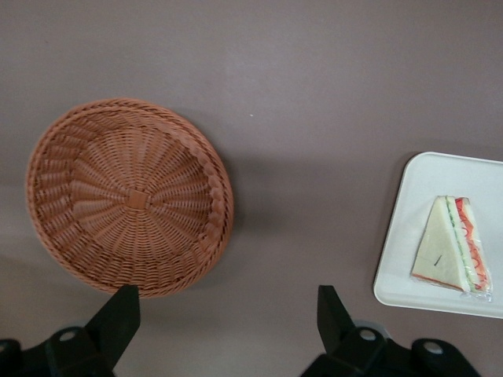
To center the basket located at column 130, row 192 on the gripper's axis, what sideways and vertical motion is required in centimetres? No need to be exact.
left: 18 cm; up: 0 cm
If the hand keeps moving straight where it points, how far until the fingertips are level with the basket located at column 130, row 192 in centimetres? No need to be exact.
approximately 31 cm
